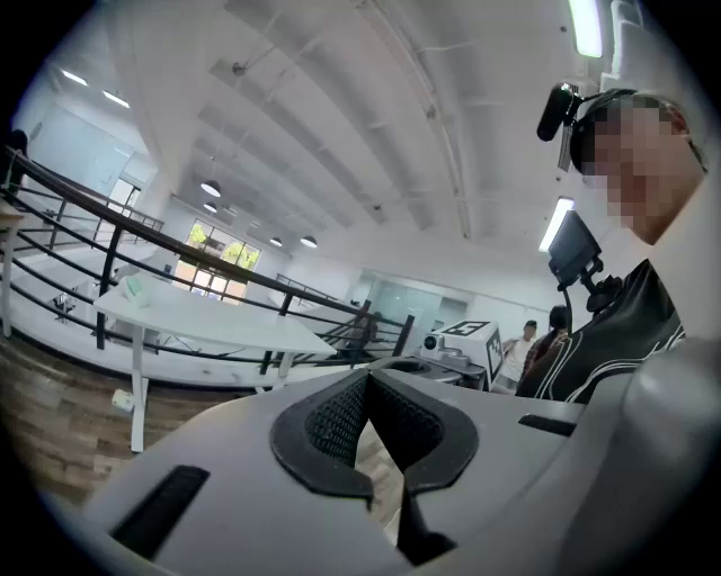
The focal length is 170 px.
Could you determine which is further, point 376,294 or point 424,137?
point 376,294

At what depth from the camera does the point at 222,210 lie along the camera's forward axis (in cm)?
488.6

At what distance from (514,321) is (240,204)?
868.4cm

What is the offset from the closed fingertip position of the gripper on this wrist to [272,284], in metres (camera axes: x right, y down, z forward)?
(-0.803, -0.081, 1.256)

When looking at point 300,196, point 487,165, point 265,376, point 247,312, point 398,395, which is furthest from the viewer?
point 300,196

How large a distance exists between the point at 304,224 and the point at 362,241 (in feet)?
8.230

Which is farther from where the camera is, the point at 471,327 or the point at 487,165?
the point at 487,165

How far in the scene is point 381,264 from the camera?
15.938ft

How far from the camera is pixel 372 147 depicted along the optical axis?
8.112ft

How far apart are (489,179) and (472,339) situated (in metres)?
3.316

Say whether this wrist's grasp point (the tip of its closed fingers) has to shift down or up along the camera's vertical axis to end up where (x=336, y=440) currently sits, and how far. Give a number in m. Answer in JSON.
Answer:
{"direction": "down", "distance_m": 0.024}

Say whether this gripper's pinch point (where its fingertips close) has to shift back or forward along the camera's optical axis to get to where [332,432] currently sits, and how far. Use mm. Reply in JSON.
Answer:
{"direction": "back", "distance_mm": 43}

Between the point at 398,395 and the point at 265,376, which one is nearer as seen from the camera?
the point at 398,395

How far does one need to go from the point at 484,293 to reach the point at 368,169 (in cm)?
369.3

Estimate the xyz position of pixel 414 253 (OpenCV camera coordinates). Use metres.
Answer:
(1.325, -0.898, 4.387)

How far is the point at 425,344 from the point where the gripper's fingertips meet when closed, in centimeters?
12.9

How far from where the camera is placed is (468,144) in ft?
5.657

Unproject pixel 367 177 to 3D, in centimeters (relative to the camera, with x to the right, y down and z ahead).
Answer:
(8.4, -256.1, 354.7)

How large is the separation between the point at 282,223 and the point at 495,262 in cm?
713.3

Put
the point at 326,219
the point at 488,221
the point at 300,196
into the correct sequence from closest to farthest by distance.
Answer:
the point at 488,221, the point at 300,196, the point at 326,219

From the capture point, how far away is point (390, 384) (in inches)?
3.48

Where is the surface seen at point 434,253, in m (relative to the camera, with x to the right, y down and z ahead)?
(1.769, -0.852, 4.083)

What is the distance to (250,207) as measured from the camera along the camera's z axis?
207.84 inches

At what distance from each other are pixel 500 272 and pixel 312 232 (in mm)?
6403

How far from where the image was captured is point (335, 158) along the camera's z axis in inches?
128.34

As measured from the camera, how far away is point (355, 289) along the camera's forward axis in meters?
5.701

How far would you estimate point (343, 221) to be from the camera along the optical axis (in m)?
5.482
